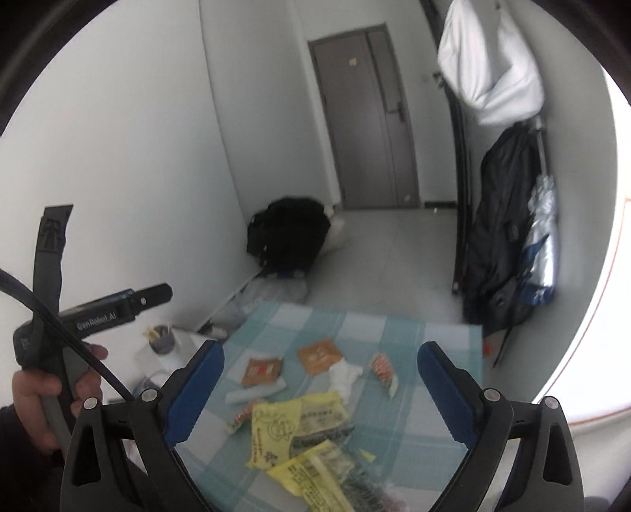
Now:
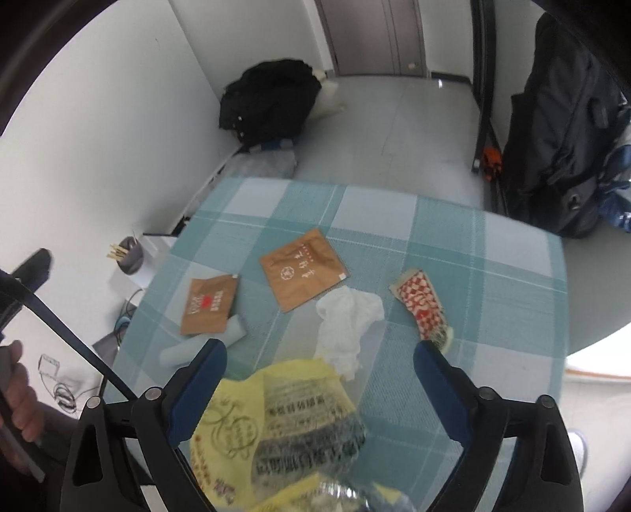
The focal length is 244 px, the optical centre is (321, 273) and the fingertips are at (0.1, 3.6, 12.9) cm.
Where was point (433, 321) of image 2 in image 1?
[388, 376]
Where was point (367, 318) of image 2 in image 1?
[355, 375]
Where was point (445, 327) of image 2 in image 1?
[392, 378]
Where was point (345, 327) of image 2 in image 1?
[343, 379]
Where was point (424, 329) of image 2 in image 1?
[383, 381]
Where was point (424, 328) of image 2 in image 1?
[384, 380]
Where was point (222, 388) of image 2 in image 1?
[274, 407]
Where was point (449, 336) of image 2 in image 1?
[394, 382]
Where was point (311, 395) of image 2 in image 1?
[325, 409]
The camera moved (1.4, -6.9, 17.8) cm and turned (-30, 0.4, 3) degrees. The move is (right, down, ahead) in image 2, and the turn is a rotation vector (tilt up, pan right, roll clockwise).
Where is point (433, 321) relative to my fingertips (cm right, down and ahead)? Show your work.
Match in image 1: (388, 376)
Lens distortion: too large to triangulate
Depth by eye ≈ 15.5 cm
Right of the camera ≈ 7.8 cm
Down from the camera ≈ 3.4 cm
From the fingertips = (right, down, depth) − fingertips = (7.8, 3.4, 15.5) − (0.1, 3.6, 12.9) = (7.7, -0.2, 2.6) cm
Between the fingers? no
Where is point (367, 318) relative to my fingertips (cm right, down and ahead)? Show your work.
Match in image 1: (355, 375)
Lens distortion: too large to triangulate
Depth by eye ≈ 16.7 cm
Right of the camera = (x − centre x) × depth / focal length = (367 − 321) × 16.7 / 244 = 3.1 cm
Down from the camera = (y − centre y) × depth / focal length = (318 − 273) × 16.7 / 244 = 3.1 cm
From the fingertips = (right, down, depth) − fingertips = (3.1, 3.1, 16.7) − (0.1, 3.6, 12.9) = (3.0, -0.5, 3.8) cm
Between the fingers? no
